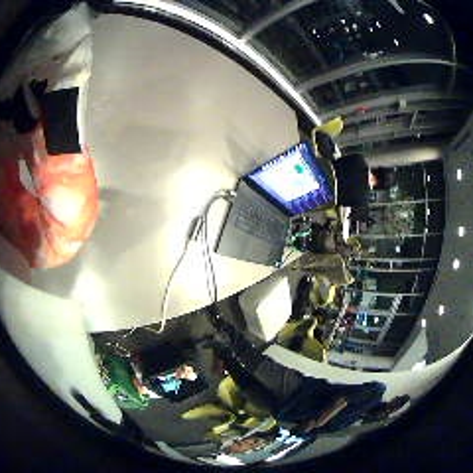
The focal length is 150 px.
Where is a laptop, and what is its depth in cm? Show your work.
Location: (286, 186)
Endpoints: (230, 254), (315, 155)
Size in pixels = sqrt((315 - 230)^2 + (254 - 155)^2) = 130 px
True size ≈ 39.4 cm
Distance = focal length * true size / size in pixels = 150 * 39.4 / 130 = 45.5 cm
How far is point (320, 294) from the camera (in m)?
2.342
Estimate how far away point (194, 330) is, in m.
0.946
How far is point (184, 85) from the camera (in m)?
0.362
